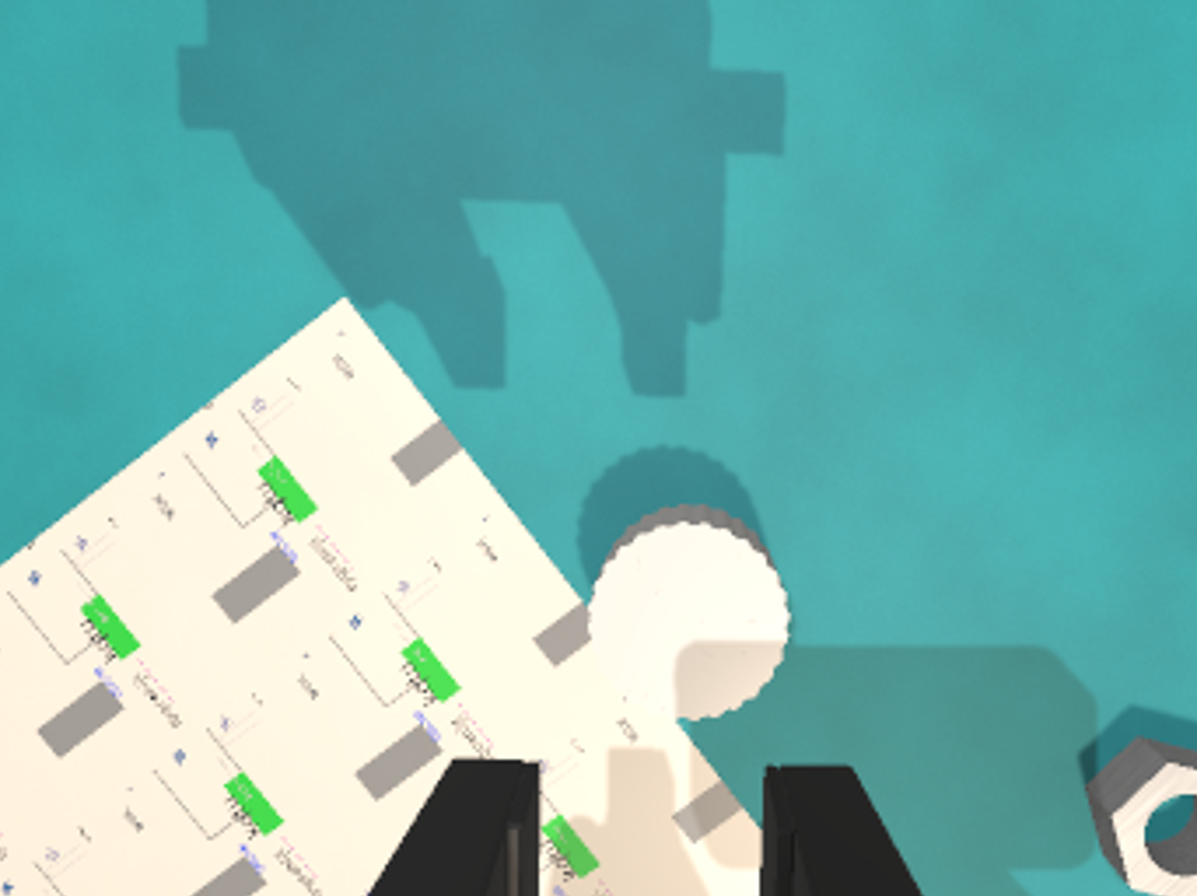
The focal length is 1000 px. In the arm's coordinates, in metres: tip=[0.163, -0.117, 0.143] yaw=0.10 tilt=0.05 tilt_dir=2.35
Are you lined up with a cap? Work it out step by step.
Cap: at (687, 614)
Where the gripper would land: (668, 638)
Gap right in the image ≈ 0.005 m
Gap up in the image ≈ 0.006 m
Image right, in the arm's axes = (cos(yaw), sin(yaw)) = (cos(0.10), sin(0.10)) = (0.995, 0.100)
Image up, in the arm's axes = (-sin(yaw), cos(yaw)) = (-0.100, 0.995)
Move = gap right × image right + gap up × image up = 0.005 × (0.995, 0.100) + 0.006 × (-0.100, 0.995) = (0.004, 0.006) m
New position = tip + move = (0.163, -0.117) + (0.004, 0.006) = (0.167, -0.111) m
Distance to move = √(0.004² + 0.006²) = 0.007 m
Lined up (within 0.02 m)? 0.007 < 0.02, so yes
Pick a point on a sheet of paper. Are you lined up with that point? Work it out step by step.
Sheet of paper: at (176, 792)
Where the gripper would land: (668, 638)
Gap right in the image ≈ -0.126 m
Gap up in the image ≈ -0.052 m
Image right, in the arm's axes = (cos(yaw), sin(yaw)) = (cos(0.10), sin(0.10)) = (0.995, 0.100)
Image up, in the arm's axes = (-sin(yaw), cos(yaw)) = (-0.100, 0.995)
Move = gap right × image right + gap up × image up = -0.126 × (0.995, 0.100) + (-0.052) × (-0.100, 0.995) = (-0.120, -0.064) m
New position = tip + move = (0.163, -0.117) + (-0.120, -0.064) = (0.043, -0.181) m
Distance to move = √((-0.120)² + (-0.064)²) = 0.136 m
Lined up (within 0.02 m)? 0.136 ≥ 0.02, so no
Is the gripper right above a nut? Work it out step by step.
Nut: at (1195, 845)
Where the gripper would land: (668, 638)
Gap right in the image ≈ 0.132 m
Gap up in the image ≈ -0.053 m
Image right, in the arm's axes = (cos(yaw), sin(yaw)) = (cos(0.10), sin(0.10)) = (0.995, 0.100)
Image up, in the arm's axes = (-sin(yaw), cos(yaw)) = (-0.100, 0.995)
Move = gap right × image right + gap up × image up = 0.132 × (0.995, 0.100) + (-0.053) × (-0.100, 0.995) = (0.137, -0.040) m
New position = tip + move = (0.163, -0.117) + (0.137, -0.040) = (0.300, -0.157) m
Distance to move = √(0.137² + (-0.040)²) = 0.143 m
Lined up (within 0.02 m)? 0.143 ≥ 0.02, so no
